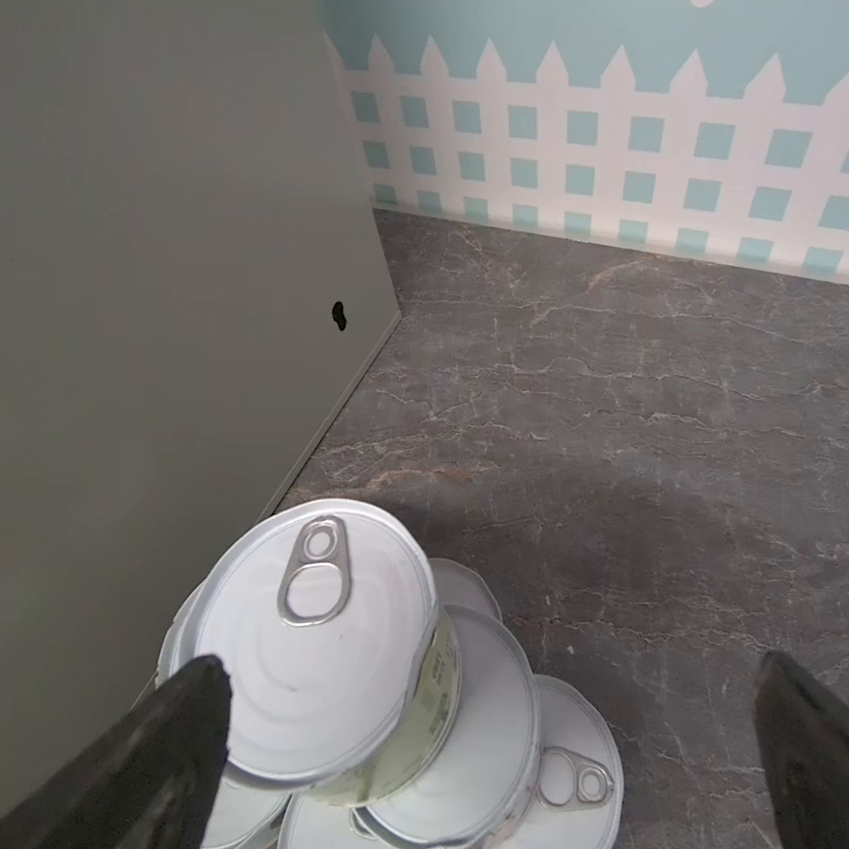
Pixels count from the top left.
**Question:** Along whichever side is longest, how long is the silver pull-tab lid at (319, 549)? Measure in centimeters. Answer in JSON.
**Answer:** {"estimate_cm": 3.1}

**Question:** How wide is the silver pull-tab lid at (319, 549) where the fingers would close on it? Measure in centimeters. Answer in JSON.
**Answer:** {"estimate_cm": 2.0}

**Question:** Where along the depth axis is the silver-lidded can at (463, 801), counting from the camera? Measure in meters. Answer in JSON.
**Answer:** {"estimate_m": 0.179}

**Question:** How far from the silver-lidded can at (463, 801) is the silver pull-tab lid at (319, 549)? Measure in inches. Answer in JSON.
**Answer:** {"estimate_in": 3.7}

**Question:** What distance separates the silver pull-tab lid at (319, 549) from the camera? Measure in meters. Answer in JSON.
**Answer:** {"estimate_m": 0.169}

